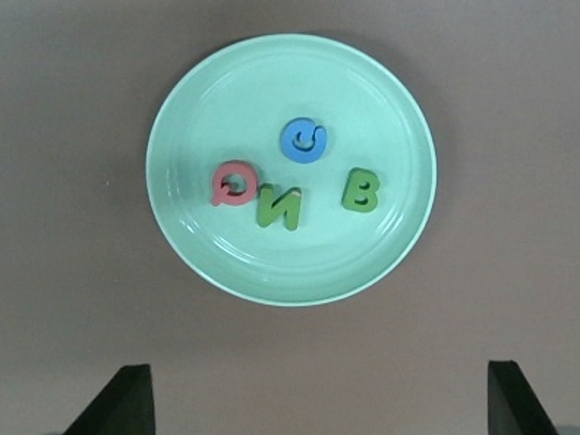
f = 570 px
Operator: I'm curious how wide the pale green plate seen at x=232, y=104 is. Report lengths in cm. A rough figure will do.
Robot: around 20 centimetres
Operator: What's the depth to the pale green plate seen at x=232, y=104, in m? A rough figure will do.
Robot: around 0.39 metres
